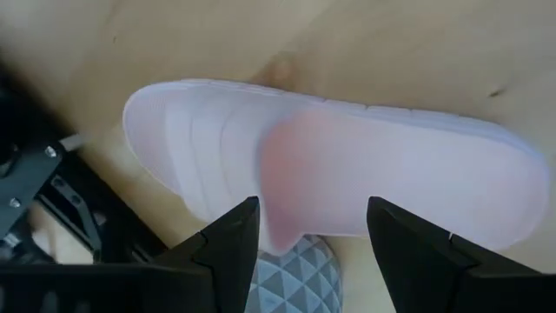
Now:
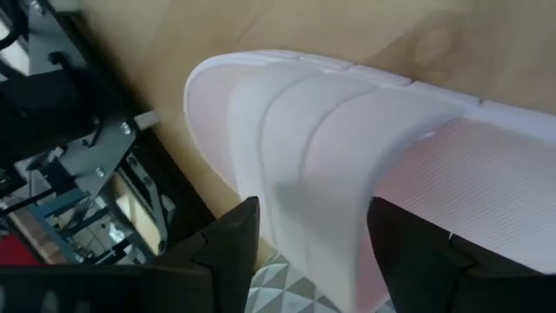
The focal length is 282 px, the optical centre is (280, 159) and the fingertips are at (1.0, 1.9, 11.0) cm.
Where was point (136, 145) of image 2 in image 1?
[62, 167]
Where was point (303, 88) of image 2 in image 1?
[215, 103]
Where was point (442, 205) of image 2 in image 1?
[304, 171]
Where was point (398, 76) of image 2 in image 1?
[274, 89]
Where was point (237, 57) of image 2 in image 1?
[166, 85]
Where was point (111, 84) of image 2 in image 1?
[32, 112]
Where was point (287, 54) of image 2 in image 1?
[202, 81]
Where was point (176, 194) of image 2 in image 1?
[106, 208]
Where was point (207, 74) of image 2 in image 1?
[143, 99]
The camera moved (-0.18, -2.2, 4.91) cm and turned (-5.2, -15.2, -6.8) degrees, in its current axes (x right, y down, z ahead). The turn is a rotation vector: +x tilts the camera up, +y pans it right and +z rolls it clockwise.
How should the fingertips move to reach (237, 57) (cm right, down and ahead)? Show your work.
Match in image 1: (166, 85)
Lens distortion: small, but the parallax is too slight for a reliable depth
Depth by eye ≈ 13.1 cm
Right of the camera = (x − centre x) × depth / focal length = (237 − 280) × 13.1 / 282 = -2.0 cm
Down from the camera = (y − centre y) × depth / focal length = (57 − 159) × 13.1 / 282 = -4.7 cm
Offset = (right, down, depth) − fingertips = (-2.0, -4.7, 13.1) − (1.0, 1.9, 11.0) = (-3.0, -6.6, 2.1) cm
Between the fingers? no
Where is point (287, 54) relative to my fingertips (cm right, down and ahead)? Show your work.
Match in image 1: (202, 81)
Lens distortion: small
With the camera's turn undone = (202, 81) rotated by (5.2, 15.2, 6.8) degrees = (289, 51)
Parallax in y = 51 − 54 = -3 px, too small to triangulate
Depth by eye ≈ 12.0 cm
Right of the camera = (x − centre x) × depth / focal length = (287 − 280) × 12.0 / 282 = 0.3 cm
Down from the camera = (y − centre y) × depth / focal length = (54 − 159) × 12.0 / 282 = -4.5 cm
Offset = (right, down, depth) − fingertips = (0.3, -4.5, 12.0) − (1.0, 1.9, 11.0) = (-0.7, -6.4, 1.0) cm
Between the fingers? no
